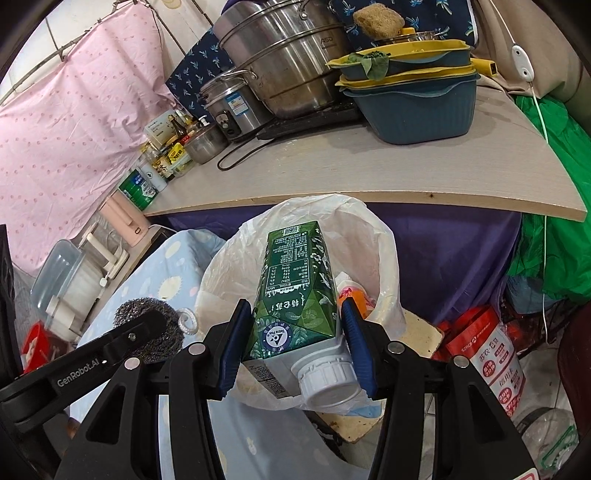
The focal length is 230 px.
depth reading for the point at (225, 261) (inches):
12.6
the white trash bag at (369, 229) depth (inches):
9.3
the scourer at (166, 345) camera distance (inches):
5.5
